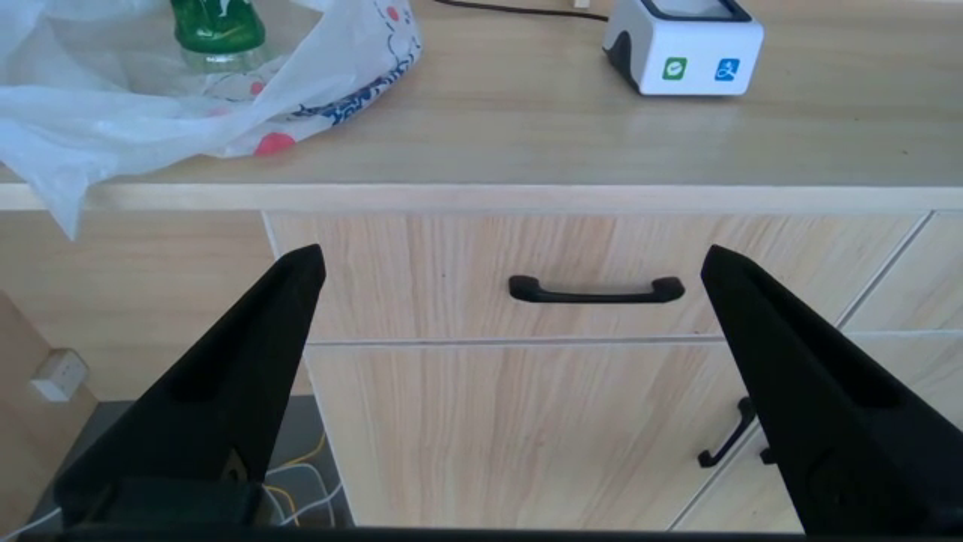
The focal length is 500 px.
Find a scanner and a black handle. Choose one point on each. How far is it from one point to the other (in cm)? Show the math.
Scanner: pixel (685, 36), depth: about 38.8 cm
Black handle: pixel (595, 297), depth: about 35.8 cm
Offset across the image: about 21.9 cm
Depth offset = 38.8 - 35.8 = 3.0 cm
Distance = sqrt(offset across the image^2 + depth offset^2) = sqrt(21.9^2 + 3.0^2) = 22.1 cm
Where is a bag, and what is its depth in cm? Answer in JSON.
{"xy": [197, 104], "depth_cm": 29.8}
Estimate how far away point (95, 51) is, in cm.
34.7
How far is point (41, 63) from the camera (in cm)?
30.5
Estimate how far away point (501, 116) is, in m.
0.376
